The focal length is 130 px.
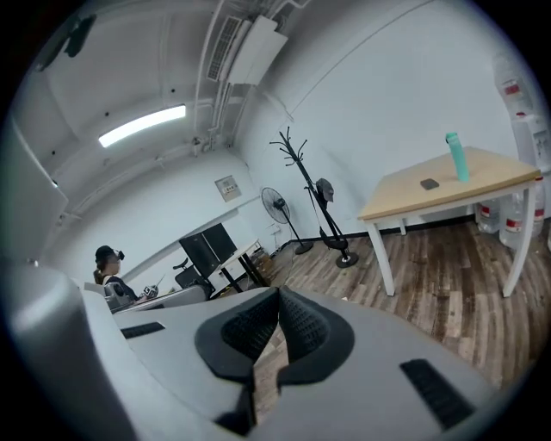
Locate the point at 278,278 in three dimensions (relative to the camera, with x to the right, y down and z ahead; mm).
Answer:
(127, 1101, 2429)

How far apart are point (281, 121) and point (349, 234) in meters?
2.52

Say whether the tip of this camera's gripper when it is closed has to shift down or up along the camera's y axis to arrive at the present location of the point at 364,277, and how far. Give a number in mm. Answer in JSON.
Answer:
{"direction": "down", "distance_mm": 592}

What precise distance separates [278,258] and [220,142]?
3827 mm

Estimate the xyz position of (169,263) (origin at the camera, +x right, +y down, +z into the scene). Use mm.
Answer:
(-2553, 1027, 2706)

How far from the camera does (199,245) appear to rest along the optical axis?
1.64m

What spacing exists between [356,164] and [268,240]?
2.97 meters

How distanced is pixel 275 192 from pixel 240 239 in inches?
63.46

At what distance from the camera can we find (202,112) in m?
2.30

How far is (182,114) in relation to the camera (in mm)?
1583

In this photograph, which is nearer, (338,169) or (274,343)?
(274,343)

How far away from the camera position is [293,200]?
9.985 ft

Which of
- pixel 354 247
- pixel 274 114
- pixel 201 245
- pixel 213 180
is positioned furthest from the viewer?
pixel 213 180

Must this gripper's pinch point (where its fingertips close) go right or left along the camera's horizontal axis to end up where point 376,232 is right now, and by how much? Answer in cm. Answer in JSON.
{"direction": "right", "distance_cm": 74.2}

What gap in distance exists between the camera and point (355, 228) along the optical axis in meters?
2.09

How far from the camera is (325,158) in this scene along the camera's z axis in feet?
6.33

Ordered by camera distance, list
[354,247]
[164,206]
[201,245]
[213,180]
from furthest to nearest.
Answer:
[213,180] → [164,206] → [354,247] → [201,245]

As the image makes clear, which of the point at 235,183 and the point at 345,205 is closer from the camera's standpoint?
the point at 345,205

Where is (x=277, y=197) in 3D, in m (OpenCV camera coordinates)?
(0.126, -0.539, 2.899)

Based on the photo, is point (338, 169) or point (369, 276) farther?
point (338, 169)

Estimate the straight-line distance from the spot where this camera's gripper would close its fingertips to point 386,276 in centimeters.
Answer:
127.7

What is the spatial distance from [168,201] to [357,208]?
4.17 metres

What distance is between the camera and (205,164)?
3.40 m

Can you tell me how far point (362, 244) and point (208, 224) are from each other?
3404mm

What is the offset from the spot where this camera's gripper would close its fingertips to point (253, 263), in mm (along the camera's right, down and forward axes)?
(-462, 999, 3141)

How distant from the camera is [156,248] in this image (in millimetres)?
2588

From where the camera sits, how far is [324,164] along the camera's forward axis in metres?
2.01
